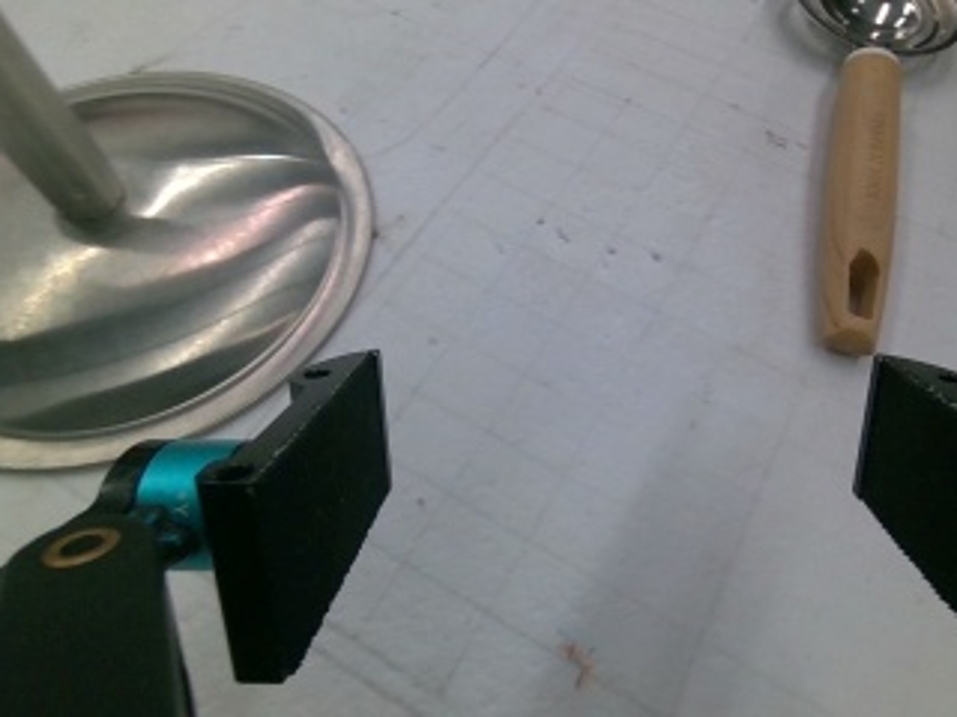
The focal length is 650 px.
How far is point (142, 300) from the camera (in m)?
0.18
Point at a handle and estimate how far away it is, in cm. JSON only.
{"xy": [859, 201], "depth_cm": 20.1}
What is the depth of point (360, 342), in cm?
18.6
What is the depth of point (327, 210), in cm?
20.5
